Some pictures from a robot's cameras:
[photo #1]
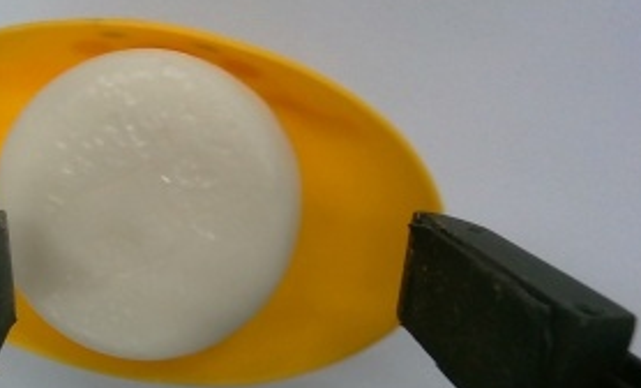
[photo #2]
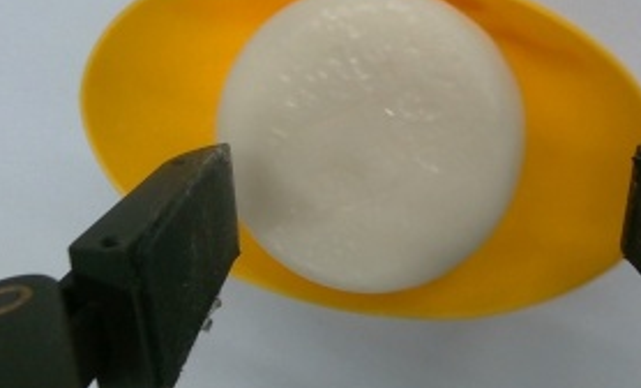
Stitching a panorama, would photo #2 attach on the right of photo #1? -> No
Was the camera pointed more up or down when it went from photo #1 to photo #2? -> Down
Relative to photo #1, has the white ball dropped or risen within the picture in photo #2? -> Risen
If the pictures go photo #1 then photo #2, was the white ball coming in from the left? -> Yes
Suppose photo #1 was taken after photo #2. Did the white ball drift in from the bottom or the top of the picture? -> The top
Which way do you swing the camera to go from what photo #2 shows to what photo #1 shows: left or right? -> Right
